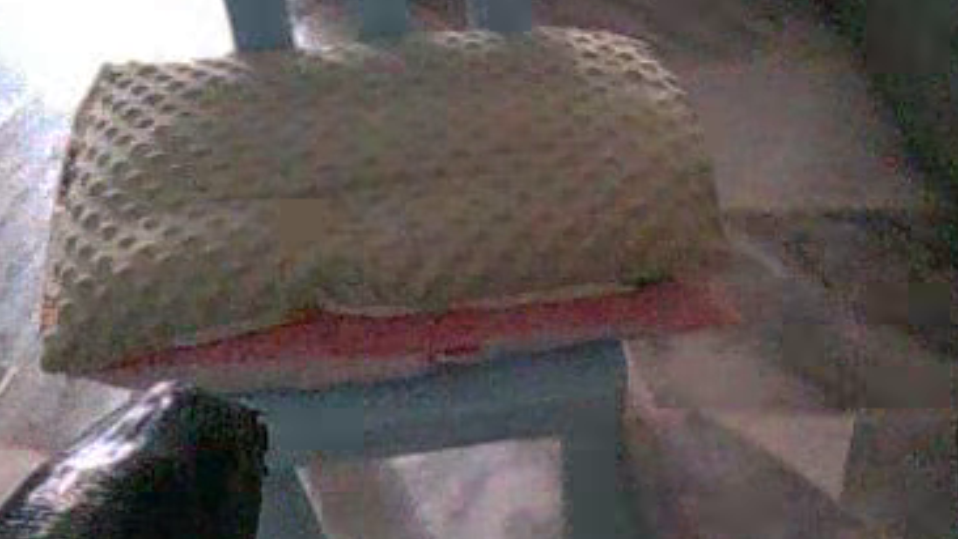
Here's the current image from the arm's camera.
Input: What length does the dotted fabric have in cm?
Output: About 41.6 cm.
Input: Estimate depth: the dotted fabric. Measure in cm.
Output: About 66.8 cm.
